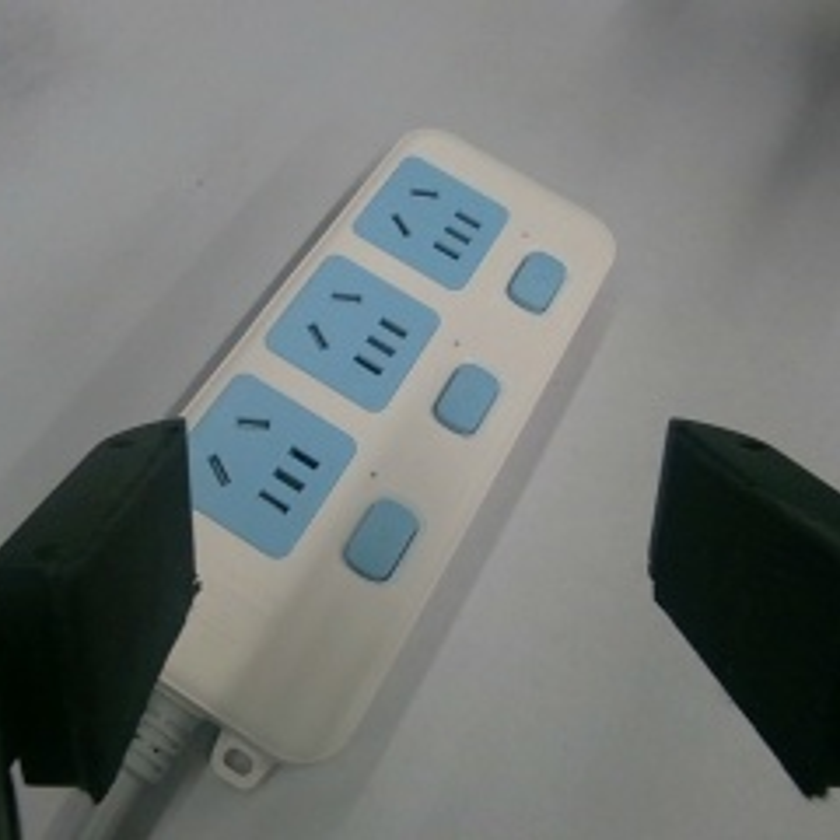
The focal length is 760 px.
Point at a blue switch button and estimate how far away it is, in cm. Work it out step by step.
Pixel: (386, 533)
Edges: (362, 572), (401, 506)
Size in the image = √((401 - 362)² + (572 - 506)²) = 77 px
Actual size ≈ 1.8 cm
Depth = focal length × actual size / size in the image = 760 × 1.8 / 77 = 17.8 cm
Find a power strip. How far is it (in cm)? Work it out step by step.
Pixel: (358, 411)
Edges: (207, 382), (465, 530)
Size in the image = √((465 - 207)² + (530 - 382)²) = 297 px
Actual size ≈ 7.1 cm
Depth = focal length × actual size / size in the image = 760 × 7.1 / 297 = 18.2 cm
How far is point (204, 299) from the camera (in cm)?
22.4
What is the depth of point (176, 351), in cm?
21.6
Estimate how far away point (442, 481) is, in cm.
18.0
